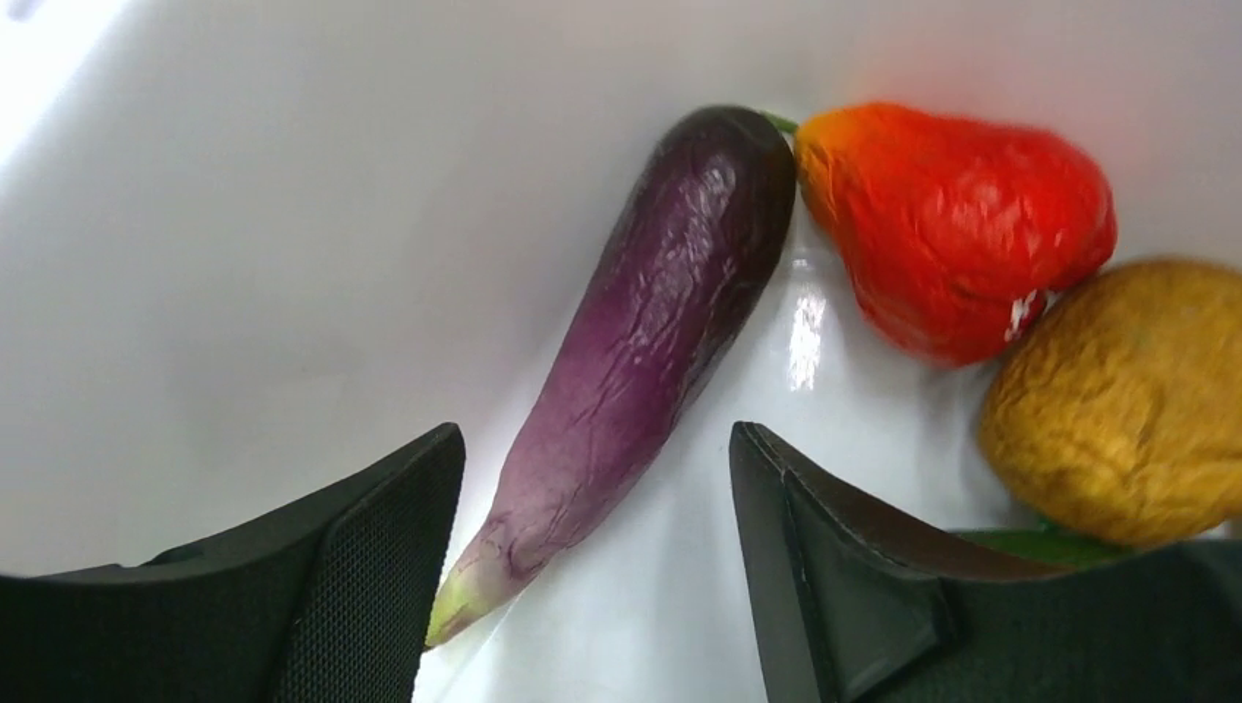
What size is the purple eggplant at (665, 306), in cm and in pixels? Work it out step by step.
Physical size: about 13.8 cm
Edges: (535, 576), (759, 113)
Size in pixels = sqrt((759 - 535)^2 + (576 - 113)^2) = 514 px
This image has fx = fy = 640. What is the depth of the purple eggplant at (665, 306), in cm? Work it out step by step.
Depth = focal length * physical size / size in pixels = 640 * 13.8 / 514 = 17.2 cm
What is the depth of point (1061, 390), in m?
0.135
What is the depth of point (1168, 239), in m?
0.146
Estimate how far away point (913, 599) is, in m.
0.059
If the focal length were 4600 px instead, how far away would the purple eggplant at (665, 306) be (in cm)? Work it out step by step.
Depth = focal length * physical size / size in pixels = 4600 * 13.8 / 514 = 123.5 cm
